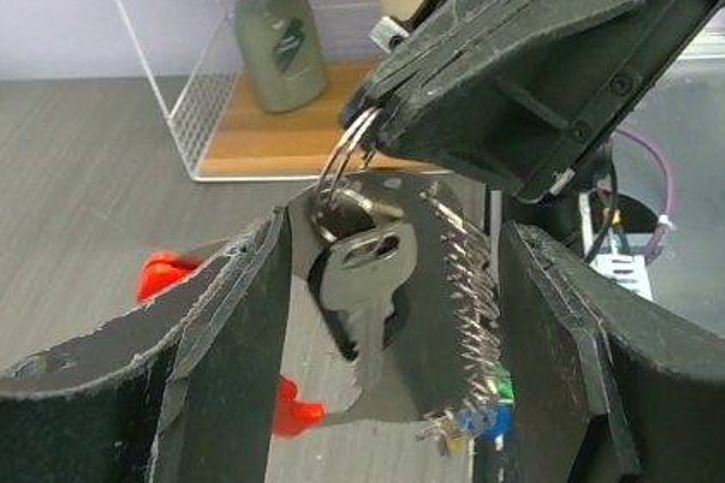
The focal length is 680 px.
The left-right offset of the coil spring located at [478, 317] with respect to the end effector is 0.019 m right.
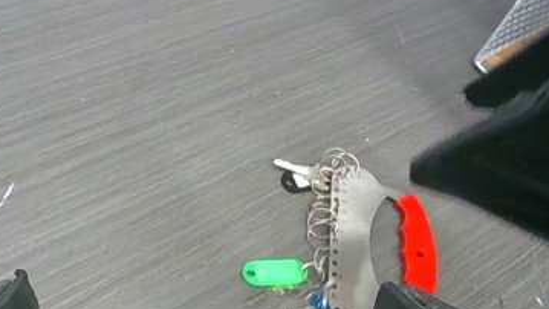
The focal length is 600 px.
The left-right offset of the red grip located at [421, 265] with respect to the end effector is 0.158 m right.
